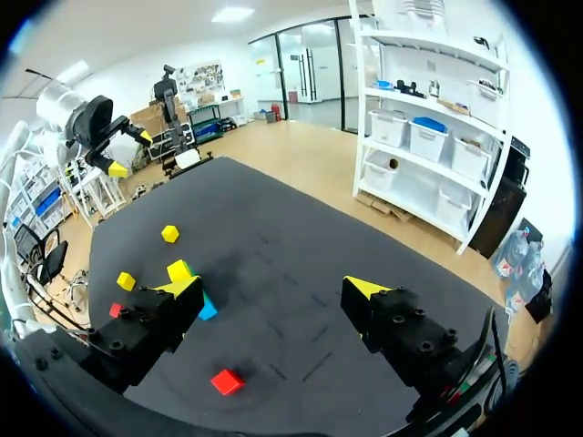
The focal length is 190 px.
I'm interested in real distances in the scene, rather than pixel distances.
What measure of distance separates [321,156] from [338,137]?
31.13 inches

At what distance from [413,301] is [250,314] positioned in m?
0.278

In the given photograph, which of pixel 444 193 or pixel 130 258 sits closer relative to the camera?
pixel 130 258

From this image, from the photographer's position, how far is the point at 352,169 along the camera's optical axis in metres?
2.051

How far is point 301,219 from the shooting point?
0.450 metres

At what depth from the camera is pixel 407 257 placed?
0.325 metres

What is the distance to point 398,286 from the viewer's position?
0.281 meters

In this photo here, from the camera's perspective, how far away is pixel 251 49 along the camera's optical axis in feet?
10.656

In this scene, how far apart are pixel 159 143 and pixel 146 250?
3159 millimetres

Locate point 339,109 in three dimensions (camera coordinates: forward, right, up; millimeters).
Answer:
(2954, 1061, 1819)

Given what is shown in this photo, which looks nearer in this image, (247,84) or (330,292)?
(330,292)

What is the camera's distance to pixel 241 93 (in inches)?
147.29

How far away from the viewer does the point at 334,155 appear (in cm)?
237.1

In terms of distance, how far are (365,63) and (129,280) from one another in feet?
6.360

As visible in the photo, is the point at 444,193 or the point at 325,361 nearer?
the point at 325,361

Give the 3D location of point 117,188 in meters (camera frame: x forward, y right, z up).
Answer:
(2.055, -2.343, 0.353)

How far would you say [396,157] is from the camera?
129.8cm
